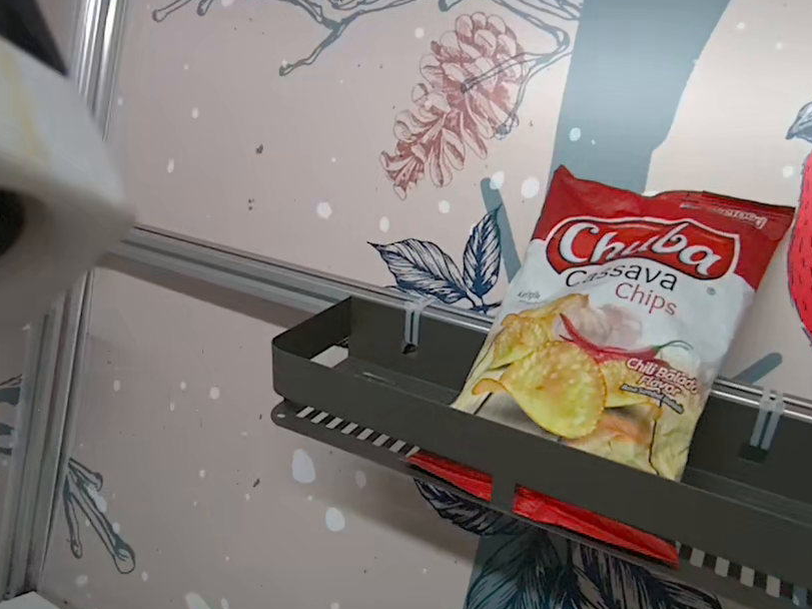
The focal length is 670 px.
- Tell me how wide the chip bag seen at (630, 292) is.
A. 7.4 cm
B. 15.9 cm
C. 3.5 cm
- B
